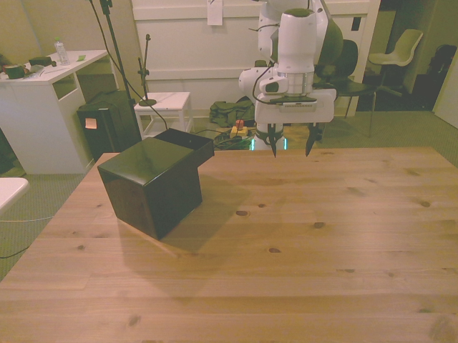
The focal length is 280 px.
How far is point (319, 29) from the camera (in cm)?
67.8
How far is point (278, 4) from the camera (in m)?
0.805
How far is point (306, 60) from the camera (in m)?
0.623
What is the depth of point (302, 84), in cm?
64.1
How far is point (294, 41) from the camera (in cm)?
60.3
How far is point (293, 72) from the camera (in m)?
0.632
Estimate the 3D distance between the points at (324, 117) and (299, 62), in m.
0.153
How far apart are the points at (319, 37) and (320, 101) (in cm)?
15.1
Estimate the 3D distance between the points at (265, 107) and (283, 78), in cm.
8.0
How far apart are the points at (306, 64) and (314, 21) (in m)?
0.087
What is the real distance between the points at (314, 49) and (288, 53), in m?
0.058
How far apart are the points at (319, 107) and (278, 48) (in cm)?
17.1
